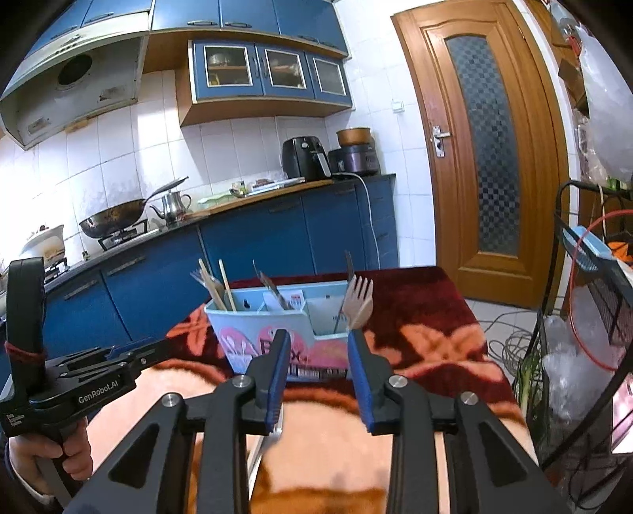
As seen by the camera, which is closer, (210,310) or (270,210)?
(210,310)

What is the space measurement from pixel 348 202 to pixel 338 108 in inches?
31.09

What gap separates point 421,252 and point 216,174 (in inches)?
54.47

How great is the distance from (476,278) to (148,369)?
1.541m

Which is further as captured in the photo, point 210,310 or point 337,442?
point 210,310

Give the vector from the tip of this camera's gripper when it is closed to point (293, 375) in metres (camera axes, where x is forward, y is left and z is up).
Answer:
(0.162, 0.032, -0.093)

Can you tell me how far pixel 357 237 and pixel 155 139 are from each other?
125.5 cm

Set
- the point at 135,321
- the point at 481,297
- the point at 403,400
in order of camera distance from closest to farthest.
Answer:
the point at 403,400, the point at 135,321, the point at 481,297

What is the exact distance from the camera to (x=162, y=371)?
327mm

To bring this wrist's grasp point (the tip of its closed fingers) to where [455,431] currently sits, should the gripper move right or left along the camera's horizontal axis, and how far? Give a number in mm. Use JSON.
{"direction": "right", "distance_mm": 45}

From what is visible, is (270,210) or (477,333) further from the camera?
(270,210)

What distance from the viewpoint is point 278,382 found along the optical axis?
0.084 meters

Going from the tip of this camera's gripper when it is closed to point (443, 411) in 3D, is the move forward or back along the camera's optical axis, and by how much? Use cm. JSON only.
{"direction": "back", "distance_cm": 6.4}

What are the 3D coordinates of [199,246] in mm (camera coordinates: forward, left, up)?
(766, 405, 96)

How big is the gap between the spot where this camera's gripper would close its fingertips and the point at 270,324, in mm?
146

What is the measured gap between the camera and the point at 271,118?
1.343 meters

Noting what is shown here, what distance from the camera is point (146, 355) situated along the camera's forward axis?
0.148 m

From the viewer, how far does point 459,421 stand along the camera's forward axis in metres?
0.057

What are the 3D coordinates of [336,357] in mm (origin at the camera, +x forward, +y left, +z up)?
(271, -23, -97)

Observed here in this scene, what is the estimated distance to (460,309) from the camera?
0.353 metres

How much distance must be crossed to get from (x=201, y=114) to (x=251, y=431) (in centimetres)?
136.5

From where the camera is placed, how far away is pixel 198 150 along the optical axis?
109.7 centimetres

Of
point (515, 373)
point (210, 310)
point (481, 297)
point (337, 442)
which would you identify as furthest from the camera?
point (481, 297)

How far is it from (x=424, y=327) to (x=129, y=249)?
0.813 m

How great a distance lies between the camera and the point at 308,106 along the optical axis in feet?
4.201

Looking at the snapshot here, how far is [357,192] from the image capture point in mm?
1259

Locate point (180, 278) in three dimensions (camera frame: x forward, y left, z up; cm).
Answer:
(73.6, 46.8, -1.3)
